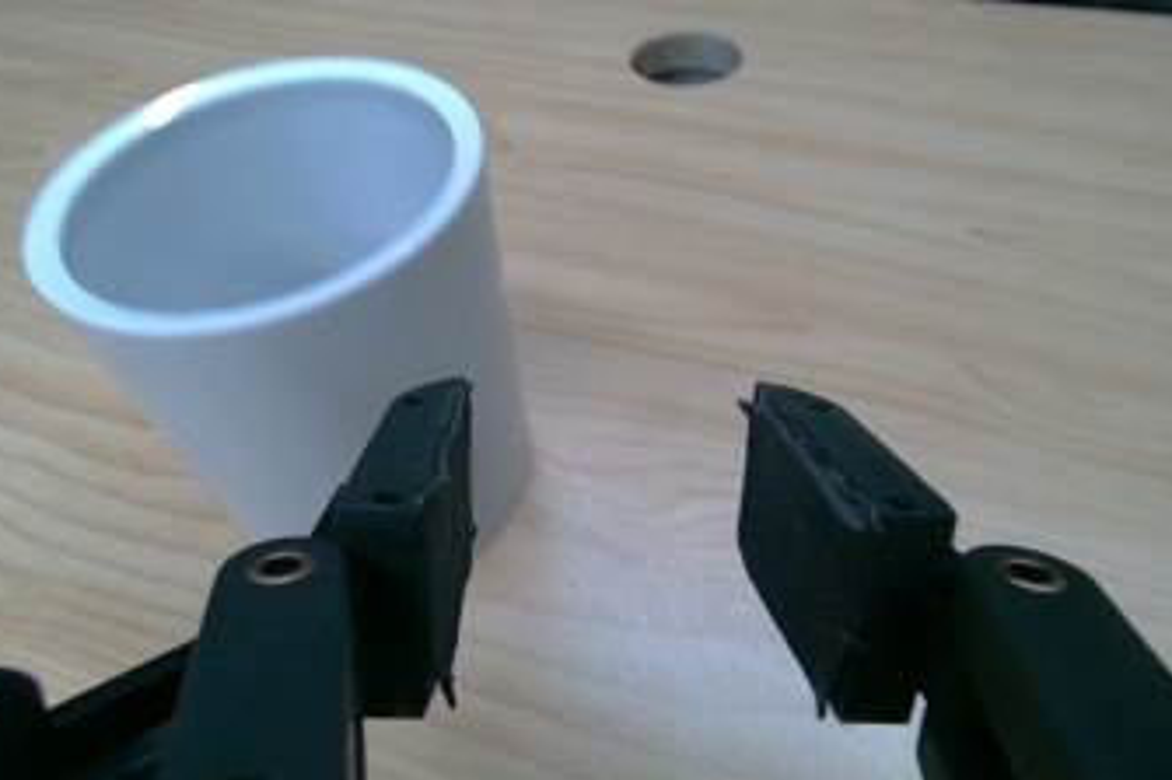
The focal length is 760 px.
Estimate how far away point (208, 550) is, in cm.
20.2
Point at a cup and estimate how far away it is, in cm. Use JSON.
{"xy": [288, 264], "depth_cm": 19.0}
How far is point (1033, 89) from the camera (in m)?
0.298
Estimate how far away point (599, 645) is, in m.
0.175
